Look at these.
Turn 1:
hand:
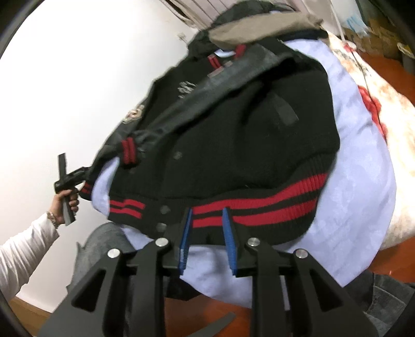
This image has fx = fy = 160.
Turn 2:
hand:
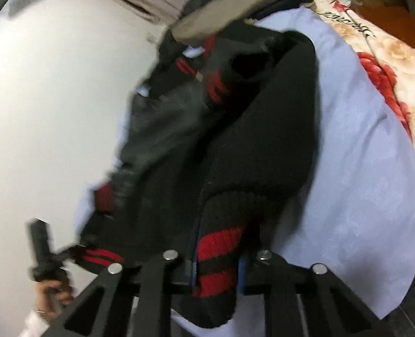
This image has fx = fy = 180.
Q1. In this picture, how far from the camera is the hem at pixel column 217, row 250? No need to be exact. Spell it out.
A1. Eight centimetres.

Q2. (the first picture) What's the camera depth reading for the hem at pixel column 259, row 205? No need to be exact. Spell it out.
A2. Fourteen centimetres.

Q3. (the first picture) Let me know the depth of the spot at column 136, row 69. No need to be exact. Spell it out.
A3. Eighty-five centimetres.

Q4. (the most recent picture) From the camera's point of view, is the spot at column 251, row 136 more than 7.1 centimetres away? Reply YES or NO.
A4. YES.

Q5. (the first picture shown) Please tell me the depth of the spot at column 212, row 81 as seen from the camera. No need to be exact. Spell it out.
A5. Thirty-eight centimetres.

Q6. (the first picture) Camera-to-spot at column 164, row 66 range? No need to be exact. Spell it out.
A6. One hundred four centimetres.

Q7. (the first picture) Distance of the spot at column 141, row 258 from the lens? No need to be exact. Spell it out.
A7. Seven centimetres.

